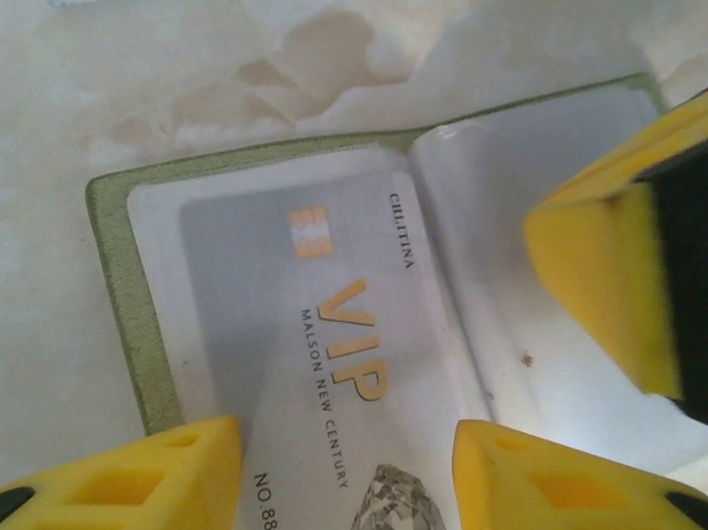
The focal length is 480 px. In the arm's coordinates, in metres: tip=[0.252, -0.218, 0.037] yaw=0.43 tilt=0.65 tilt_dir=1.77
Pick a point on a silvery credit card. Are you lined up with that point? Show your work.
Silvery credit card: at (322, 321)
Going straight down, the gripper lands at: (338, 433)
Error right in the image: about -0.003 m
Error up in the image: about 0.025 m
Image right, in the arm's axes = (cos(yaw), sin(yaw)) = (cos(0.43), sin(0.43)) = (0.909, 0.417)
Image up, in the arm's axes = (-sin(yaw), cos(yaw)) = (-0.417, 0.909)
Move = error right * image right + error up * image up = -0.003 * (0.909, 0.417) + 0.025 * (-0.417, 0.909) = (-0.013, 0.021) m
Goal = tip + move = (0.252, -0.218) + (-0.013, 0.021) = (0.239, -0.197) m
Length of the move = sqrt((-0.013)^2 + 0.021^2) = 0.025 m
Lined up (within 0.02 m)? 0.025 >= 0.02, so no
